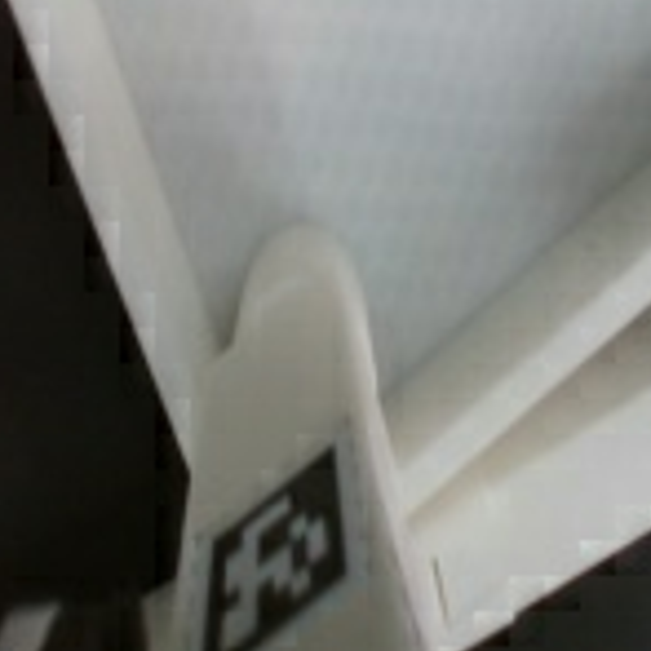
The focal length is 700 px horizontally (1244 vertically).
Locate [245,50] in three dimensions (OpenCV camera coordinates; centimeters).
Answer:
(-1.9, -3.6, 16.5)

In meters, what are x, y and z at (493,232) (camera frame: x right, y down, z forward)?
(0.043, -0.013, 0.175)

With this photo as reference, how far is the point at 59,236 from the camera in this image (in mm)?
177

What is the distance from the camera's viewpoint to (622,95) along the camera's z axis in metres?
0.168

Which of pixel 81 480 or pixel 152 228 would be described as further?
pixel 81 480

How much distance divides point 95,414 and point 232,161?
0.174 feet

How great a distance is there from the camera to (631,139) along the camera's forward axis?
0.560 ft

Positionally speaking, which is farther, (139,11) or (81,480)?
(81,480)

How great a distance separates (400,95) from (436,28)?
1.2 cm

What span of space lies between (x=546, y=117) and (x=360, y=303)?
0.174 feet

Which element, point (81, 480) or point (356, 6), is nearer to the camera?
point (356, 6)

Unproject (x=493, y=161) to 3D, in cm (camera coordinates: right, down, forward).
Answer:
(4.2, -2.3, 17.1)

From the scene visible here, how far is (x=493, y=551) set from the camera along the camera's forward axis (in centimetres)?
16.2

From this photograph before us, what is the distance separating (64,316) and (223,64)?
0.055 meters

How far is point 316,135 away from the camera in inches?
6.67

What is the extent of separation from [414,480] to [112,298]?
0.080 m

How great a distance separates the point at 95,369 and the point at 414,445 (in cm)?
8.2

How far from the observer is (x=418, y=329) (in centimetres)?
17.9

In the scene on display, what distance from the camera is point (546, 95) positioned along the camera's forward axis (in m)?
0.168

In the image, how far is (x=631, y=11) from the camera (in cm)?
16.5

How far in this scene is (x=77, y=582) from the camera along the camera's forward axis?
0.640 ft
